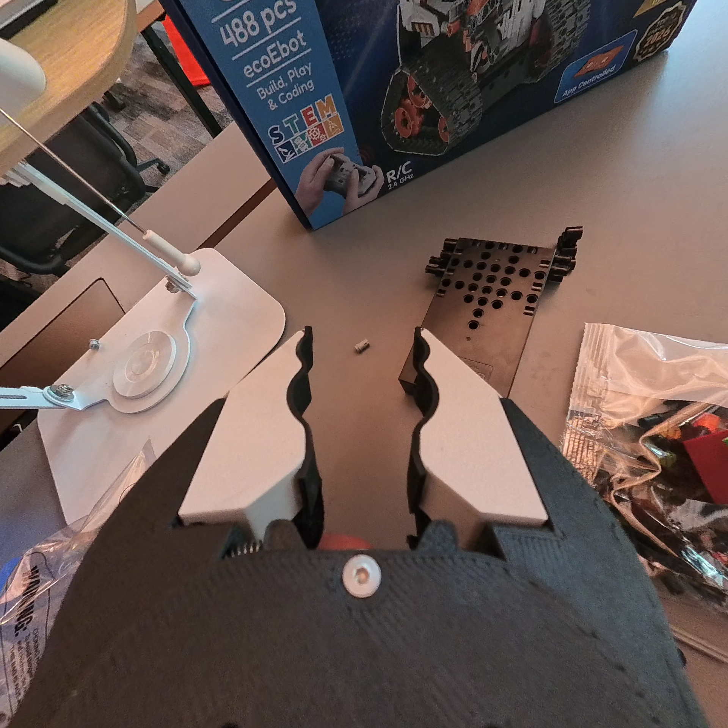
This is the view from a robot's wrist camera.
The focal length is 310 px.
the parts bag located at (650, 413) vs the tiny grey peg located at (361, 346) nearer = parts bag
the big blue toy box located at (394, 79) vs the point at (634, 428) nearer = point at (634, 428)
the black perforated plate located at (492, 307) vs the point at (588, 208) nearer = black perforated plate located at (492, 307)
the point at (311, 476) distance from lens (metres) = 0.077
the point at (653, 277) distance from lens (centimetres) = 17.6
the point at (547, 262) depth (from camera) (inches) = 6.9
